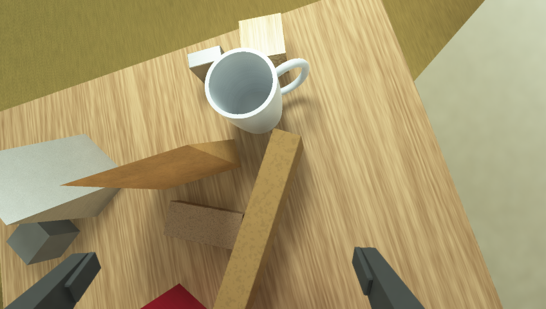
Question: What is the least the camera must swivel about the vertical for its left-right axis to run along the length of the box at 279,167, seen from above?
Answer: 72°

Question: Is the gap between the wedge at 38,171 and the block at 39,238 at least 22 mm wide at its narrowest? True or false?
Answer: True

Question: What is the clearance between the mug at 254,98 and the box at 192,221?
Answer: 108 mm

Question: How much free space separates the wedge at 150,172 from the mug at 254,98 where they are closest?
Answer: 20 mm

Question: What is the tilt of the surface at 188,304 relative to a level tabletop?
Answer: 90°

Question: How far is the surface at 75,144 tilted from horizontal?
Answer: 58°

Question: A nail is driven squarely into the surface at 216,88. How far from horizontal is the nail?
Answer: 1°

